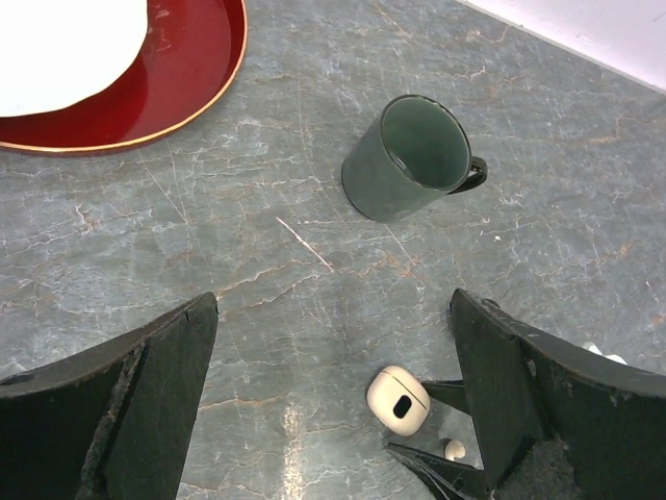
[INFO] camera range to the green mug near (411, 156): 40.5 centimeters
[INFO] camera range to point (620, 470): 6.2 centimeters
[INFO] camera range to point (44, 444): 6.2 centimeters
[INFO] camera range to point (87, 479): 7.4 centimeters
